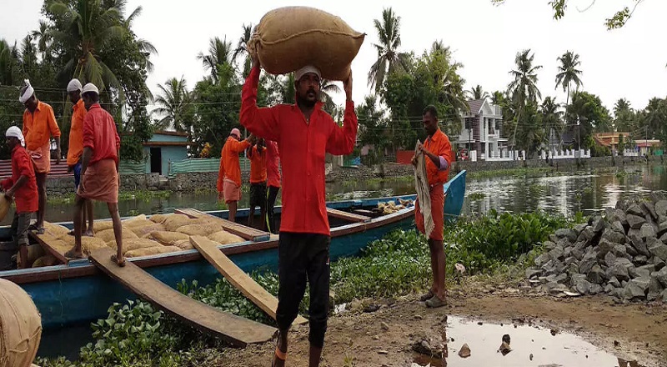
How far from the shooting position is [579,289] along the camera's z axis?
5262 mm

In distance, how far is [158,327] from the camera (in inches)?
176

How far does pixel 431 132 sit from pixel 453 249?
8.85ft

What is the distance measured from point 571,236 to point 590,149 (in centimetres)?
6047

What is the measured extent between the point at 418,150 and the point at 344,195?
1789 centimetres

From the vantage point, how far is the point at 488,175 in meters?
39.9

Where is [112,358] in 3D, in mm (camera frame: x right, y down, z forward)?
(-1798, 1424, 4035)

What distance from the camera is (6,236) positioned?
672cm

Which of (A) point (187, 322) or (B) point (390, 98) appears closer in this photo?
(A) point (187, 322)

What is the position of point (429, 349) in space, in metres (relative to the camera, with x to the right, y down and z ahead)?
(0.74, 1.28, 3.80)

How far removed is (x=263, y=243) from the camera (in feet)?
20.0

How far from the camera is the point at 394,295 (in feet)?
18.7

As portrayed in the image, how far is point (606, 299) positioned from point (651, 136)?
85678 millimetres

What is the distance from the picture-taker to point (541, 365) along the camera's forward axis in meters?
3.55

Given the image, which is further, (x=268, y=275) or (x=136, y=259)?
(x=268, y=275)

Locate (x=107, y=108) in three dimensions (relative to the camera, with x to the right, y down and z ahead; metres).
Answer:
(-11.21, -3.71, 24.59)

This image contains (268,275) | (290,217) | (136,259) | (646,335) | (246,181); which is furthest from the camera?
(246,181)

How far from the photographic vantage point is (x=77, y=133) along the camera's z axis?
20.3 feet

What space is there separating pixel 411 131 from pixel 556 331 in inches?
1318

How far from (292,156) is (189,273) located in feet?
9.68

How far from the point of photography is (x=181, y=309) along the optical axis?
14.4 ft

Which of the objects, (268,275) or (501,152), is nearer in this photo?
(268,275)

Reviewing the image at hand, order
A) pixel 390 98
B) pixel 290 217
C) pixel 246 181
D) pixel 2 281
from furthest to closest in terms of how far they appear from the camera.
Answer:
pixel 390 98 → pixel 246 181 → pixel 290 217 → pixel 2 281
